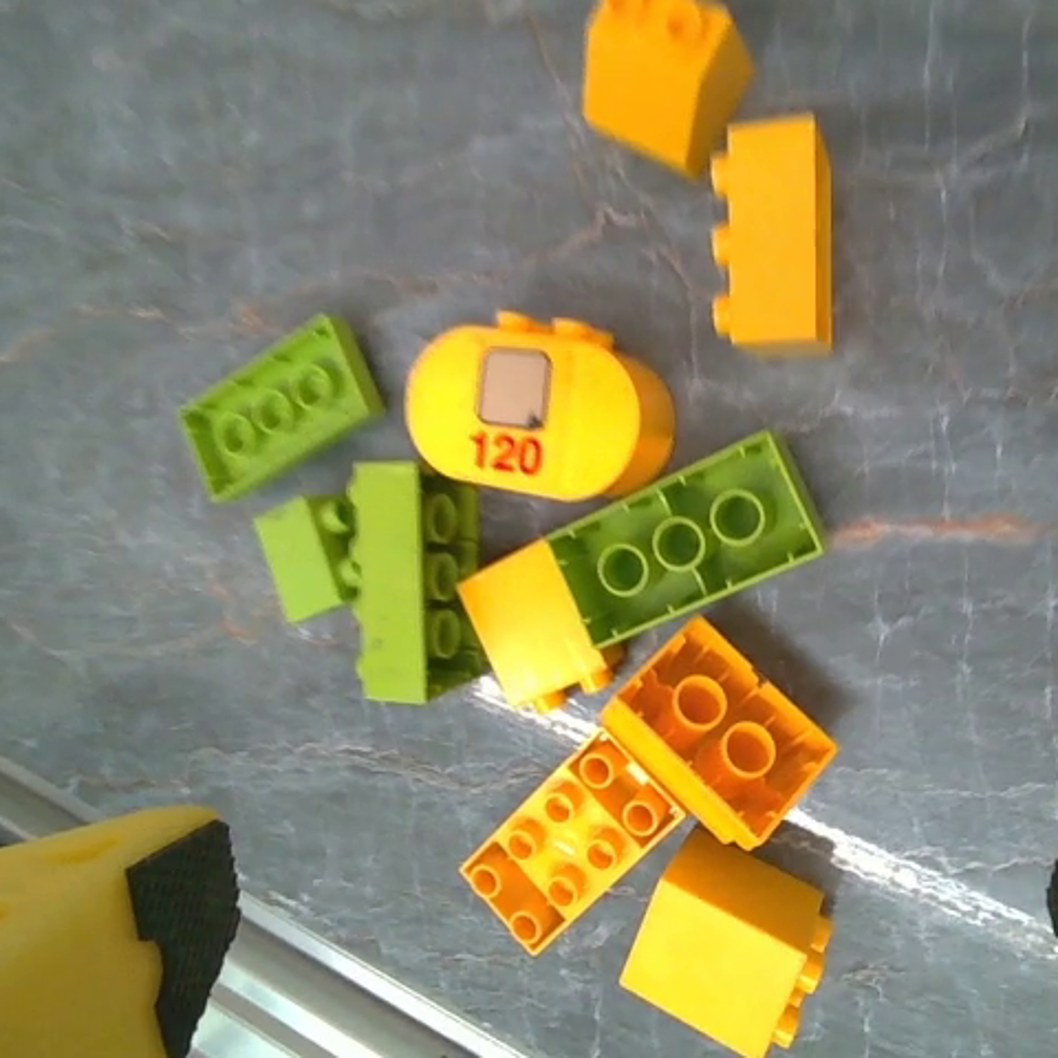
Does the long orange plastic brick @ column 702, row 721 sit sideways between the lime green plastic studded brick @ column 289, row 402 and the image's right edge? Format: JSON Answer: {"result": "yes"}
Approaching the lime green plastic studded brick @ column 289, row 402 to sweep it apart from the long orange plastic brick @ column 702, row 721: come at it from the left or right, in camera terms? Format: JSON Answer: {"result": "right"}
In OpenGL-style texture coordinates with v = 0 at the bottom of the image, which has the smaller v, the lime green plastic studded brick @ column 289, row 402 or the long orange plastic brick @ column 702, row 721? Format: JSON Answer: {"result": "the long orange plastic brick"}
